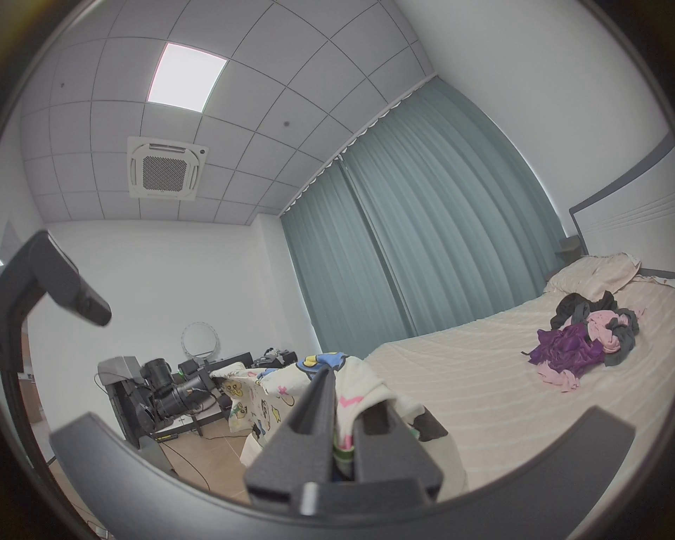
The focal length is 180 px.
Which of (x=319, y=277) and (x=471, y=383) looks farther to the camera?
(x=319, y=277)

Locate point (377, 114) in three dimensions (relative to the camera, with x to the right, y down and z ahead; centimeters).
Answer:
(52.7, -200.9, 186.8)

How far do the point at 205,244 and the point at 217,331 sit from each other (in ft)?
4.52

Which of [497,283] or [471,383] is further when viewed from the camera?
[497,283]

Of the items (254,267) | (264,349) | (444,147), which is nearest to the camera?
(444,147)

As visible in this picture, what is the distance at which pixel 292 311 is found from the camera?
108.10 inches

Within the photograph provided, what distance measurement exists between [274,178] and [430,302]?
2.60m

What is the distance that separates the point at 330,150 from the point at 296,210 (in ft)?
3.78

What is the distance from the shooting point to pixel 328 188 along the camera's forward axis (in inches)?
99.47

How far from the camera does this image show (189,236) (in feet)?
7.75

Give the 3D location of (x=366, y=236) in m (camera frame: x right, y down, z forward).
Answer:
(0.352, -0.406, 2.152)

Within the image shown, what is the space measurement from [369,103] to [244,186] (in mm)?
2003

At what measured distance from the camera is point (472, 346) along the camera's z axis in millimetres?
845

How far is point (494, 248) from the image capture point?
1.29 metres

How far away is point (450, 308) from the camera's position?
5.118 ft

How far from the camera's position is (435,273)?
1.66 meters

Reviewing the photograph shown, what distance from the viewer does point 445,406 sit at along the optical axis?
0.50 m

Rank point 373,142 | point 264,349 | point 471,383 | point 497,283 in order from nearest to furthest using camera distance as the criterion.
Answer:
point 471,383 → point 497,283 → point 373,142 → point 264,349

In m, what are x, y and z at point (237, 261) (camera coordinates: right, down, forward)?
(-1.654, -0.144, 2.820)

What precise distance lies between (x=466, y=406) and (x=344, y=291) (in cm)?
199.5

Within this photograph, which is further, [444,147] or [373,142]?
[373,142]

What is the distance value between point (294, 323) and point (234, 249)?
5.278 ft

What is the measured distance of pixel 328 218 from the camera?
2534 mm
